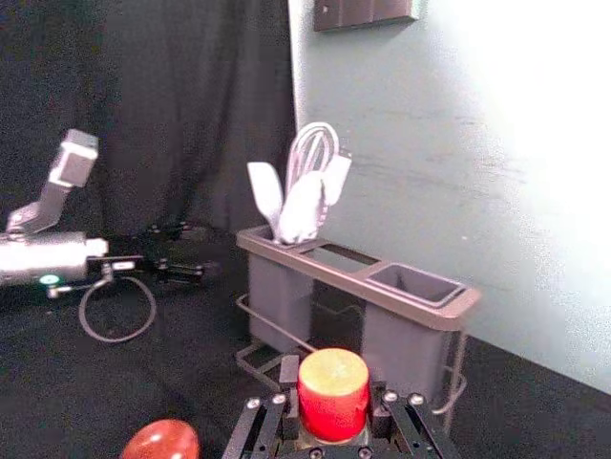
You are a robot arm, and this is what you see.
Is the spot at 242,120 less than 200 cm away from where the picture was taken? Answer yes or no.
Yes.
How far is the dark curtain at pixel 171,96 from where the picture was taken?
85.8 cm.
